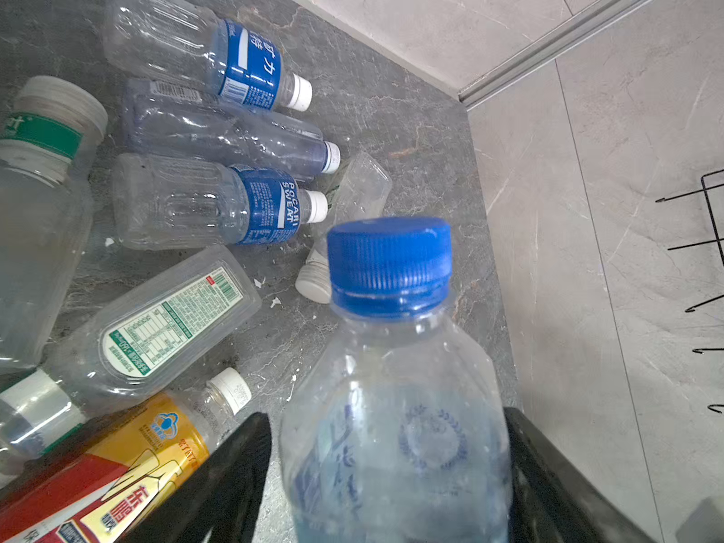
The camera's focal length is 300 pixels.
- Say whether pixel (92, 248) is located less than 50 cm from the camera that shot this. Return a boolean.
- true
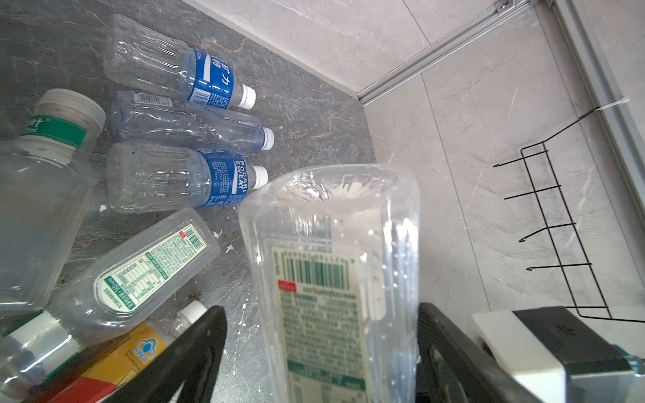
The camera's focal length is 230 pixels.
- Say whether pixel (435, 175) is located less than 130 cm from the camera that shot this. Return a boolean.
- true
